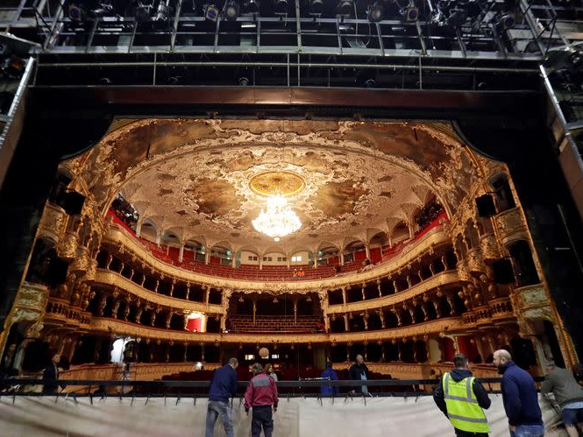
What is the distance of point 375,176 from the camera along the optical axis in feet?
46.1

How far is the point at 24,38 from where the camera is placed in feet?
19.3

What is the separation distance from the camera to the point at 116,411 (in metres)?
4.13

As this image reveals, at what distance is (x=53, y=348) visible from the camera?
32.2 feet

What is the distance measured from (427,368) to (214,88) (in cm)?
1613

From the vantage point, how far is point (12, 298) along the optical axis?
5.11 m

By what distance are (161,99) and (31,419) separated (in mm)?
5016

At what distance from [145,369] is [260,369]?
15261mm

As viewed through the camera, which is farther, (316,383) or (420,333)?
(420,333)

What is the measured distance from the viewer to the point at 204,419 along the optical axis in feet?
13.7

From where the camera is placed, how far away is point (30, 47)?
5.47 metres

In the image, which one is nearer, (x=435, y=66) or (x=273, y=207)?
(x=435, y=66)

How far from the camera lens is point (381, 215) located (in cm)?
1888

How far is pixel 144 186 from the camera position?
48.3 ft

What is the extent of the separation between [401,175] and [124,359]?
50.4ft

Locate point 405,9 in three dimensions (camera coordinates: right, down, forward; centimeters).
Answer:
(201, -370, 590)

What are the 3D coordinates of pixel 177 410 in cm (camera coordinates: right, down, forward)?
(-143, 241, 419)

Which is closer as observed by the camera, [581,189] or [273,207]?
[581,189]

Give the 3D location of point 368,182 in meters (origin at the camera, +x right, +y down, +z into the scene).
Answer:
(3.39, -1.58, 14.65)

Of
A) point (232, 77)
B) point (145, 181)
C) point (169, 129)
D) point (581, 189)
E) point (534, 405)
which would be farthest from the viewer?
point (145, 181)

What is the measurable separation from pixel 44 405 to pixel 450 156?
10598mm

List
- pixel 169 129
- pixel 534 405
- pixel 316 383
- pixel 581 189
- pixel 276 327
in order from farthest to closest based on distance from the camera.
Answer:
pixel 276 327 > pixel 169 129 > pixel 581 189 > pixel 316 383 > pixel 534 405

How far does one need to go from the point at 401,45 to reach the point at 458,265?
792 cm
